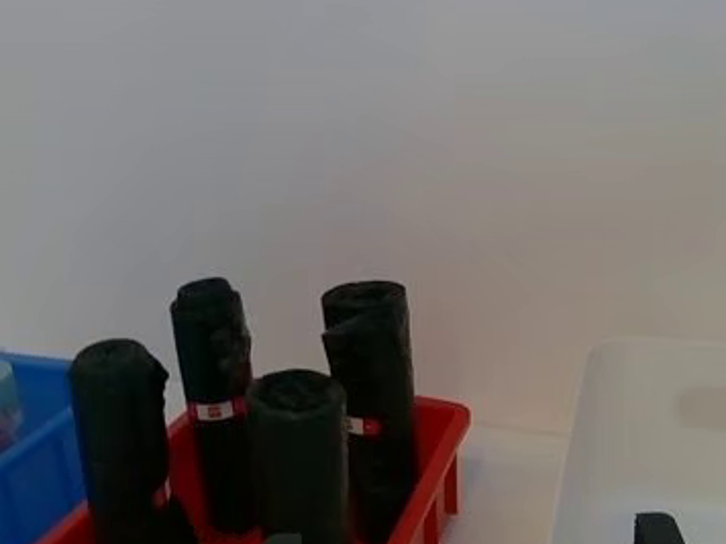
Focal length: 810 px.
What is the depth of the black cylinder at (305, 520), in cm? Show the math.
True span ≈ 3.6 cm
Edges: (264, 523), (347, 518)
Apparent span = sqrt((347 - 264)^2 + (523 - 518)^2) = 83 px
Depth = focal length * true span / apparent span = 810 * 3.6 / 83 = 35.1 cm
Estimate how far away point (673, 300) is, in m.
0.549
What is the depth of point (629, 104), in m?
0.509
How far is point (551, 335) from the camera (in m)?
0.585
